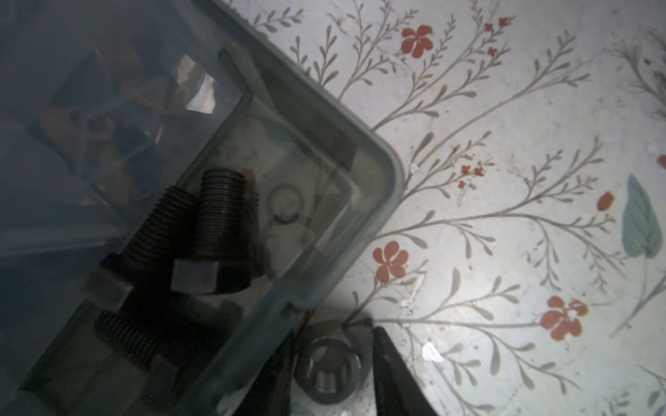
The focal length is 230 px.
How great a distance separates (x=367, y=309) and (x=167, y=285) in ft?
0.251

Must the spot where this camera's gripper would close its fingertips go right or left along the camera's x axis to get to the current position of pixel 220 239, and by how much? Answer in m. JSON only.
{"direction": "left", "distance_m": 0.038}

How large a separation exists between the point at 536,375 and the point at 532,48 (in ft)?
0.430

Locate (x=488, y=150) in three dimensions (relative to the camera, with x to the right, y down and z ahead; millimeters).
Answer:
(67, -23, 100)

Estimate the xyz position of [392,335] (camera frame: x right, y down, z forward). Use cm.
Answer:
(2.5, 5.0, 9.8)

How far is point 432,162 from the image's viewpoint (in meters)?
0.100

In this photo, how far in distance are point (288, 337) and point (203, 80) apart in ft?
0.341

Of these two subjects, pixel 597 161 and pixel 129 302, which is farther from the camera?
pixel 597 161

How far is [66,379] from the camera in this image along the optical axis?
96 millimetres

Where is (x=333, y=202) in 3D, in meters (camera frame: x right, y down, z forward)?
(0.000, -0.002, 0.098)

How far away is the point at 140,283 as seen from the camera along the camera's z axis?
2.98 inches

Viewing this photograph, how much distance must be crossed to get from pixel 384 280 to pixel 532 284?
2.47 inches

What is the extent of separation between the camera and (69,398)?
9.6 centimetres

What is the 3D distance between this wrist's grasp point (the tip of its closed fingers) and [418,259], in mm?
48

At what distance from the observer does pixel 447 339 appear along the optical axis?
9.8cm

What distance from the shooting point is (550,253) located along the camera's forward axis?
0.325 ft

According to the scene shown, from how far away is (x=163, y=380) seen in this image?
0.235 feet

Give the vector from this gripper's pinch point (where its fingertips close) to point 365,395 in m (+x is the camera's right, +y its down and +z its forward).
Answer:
(0.014, 0.022, 0.003)

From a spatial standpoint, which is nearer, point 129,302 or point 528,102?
point 129,302

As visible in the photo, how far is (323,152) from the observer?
99mm

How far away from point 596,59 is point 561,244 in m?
0.077

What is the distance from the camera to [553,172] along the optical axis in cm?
10.0

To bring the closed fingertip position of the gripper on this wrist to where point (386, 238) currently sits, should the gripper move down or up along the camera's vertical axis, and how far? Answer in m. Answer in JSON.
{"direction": "up", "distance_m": 0.039}

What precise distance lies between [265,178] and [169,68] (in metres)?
0.060

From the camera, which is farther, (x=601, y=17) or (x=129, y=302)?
(x=601, y=17)
